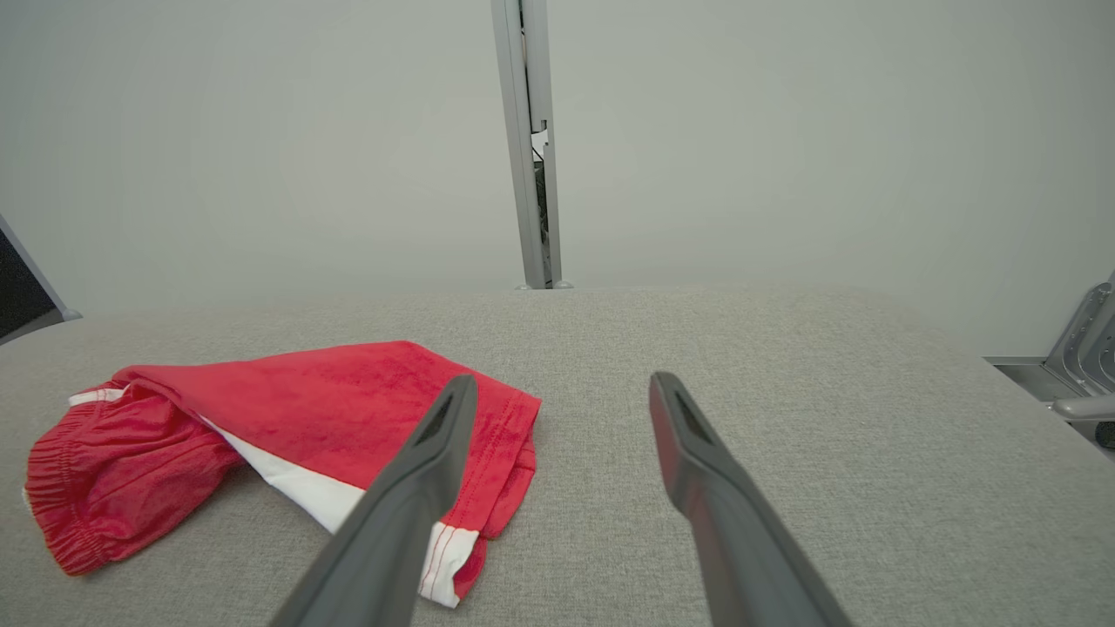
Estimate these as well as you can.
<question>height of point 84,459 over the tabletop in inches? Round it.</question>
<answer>2</answer>
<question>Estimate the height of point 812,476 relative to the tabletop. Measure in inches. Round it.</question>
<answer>0</answer>
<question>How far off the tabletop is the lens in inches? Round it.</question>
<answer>8</answer>
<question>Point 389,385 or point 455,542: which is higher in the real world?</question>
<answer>point 389,385</answer>
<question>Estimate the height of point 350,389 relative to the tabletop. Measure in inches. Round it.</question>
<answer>2</answer>
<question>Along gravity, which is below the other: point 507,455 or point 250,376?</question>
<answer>point 507,455</answer>
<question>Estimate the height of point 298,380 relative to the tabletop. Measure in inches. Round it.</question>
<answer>2</answer>
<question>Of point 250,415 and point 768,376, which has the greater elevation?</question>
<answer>point 250,415</answer>
